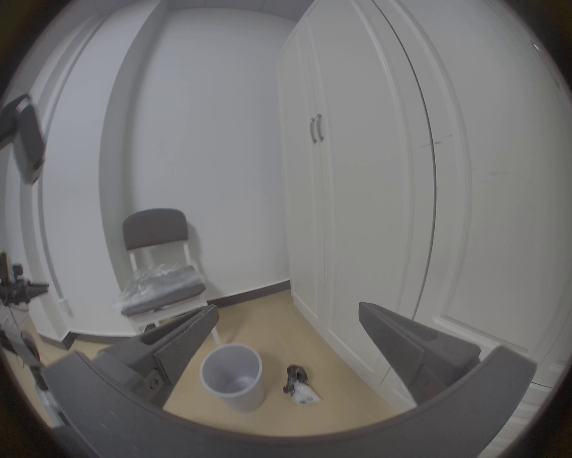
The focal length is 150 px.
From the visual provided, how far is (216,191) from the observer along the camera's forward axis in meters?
0.97

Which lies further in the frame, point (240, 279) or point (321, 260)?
point (240, 279)

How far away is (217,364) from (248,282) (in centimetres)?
70.6

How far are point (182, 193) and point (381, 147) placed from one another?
42.20 inches

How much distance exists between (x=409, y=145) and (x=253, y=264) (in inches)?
44.72

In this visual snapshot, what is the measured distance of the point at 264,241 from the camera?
1.16m

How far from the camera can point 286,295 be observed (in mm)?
1239

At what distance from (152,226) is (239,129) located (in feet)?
2.78

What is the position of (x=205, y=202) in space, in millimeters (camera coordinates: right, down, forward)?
(-535, -180, 948)

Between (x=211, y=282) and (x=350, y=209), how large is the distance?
1048 mm

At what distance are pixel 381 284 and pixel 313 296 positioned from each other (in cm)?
45.9

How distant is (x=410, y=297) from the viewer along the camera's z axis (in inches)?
11.81

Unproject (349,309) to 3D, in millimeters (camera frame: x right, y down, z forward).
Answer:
(245, 309, 528)

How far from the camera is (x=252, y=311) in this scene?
1.04m

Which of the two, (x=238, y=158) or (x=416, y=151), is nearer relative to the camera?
(x=416, y=151)

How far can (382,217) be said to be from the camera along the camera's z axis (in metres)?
0.36

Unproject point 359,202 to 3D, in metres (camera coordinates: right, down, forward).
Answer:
(0.221, -0.081, 0.432)

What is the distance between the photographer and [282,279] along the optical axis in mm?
1279

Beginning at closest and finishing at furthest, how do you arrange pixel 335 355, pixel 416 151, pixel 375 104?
pixel 416 151, pixel 375 104, pixel 335 355

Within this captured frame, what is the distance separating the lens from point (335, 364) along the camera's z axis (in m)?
0.58

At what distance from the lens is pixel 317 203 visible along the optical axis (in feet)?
2.07

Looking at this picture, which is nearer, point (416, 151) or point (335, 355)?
point (416, 151)

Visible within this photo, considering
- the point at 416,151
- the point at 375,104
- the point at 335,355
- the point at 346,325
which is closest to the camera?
the point at 416,151
